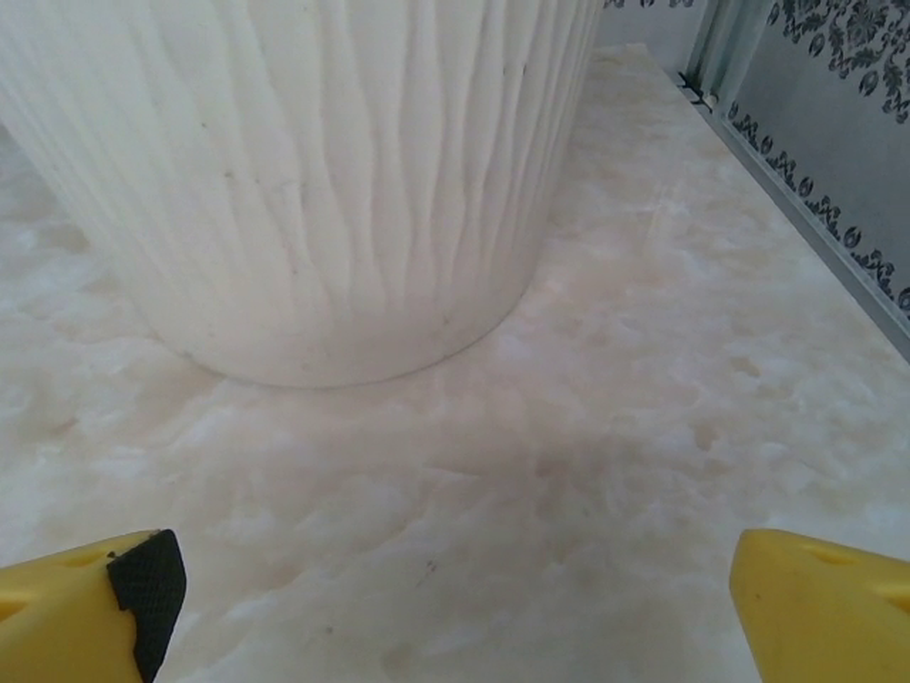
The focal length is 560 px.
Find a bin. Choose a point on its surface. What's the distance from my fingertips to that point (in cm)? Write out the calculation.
Where the fingertips would meet: pixel (459, 558), depth ≈ 9.3 cm
Bin: pixel (327, 185), depth ≈ 16.0 cm
Ahead = object depth - fingertip depth = 16.0 - 9.3 = 6.7 cm
Right of the fingertips ≈ -3.7 cm
Down from the fingertips ≈ -8.2 cm
Straight-line distance = √(ahead² + right² + down²) = √(6.7² + (-3.7)² + (-8.2)²) = 11.2 cm
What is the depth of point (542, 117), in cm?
18.7
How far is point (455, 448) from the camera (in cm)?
22.9
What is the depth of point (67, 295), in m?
0.280
